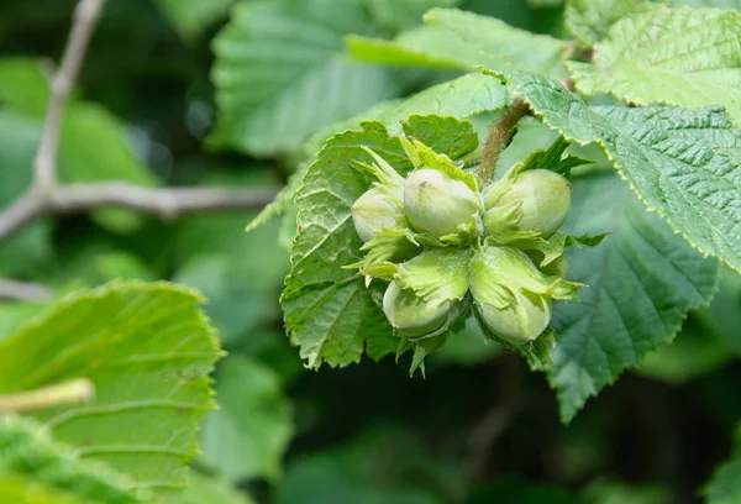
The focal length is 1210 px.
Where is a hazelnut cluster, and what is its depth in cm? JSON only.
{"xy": [463, 245], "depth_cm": 26.5}
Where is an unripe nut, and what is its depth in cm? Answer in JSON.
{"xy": [539, 200], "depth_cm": 26.1}
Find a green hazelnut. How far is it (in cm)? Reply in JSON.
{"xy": [511, 293], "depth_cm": 25.6}
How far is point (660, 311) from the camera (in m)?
0.325
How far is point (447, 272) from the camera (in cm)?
26.2
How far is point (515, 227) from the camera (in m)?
0.264
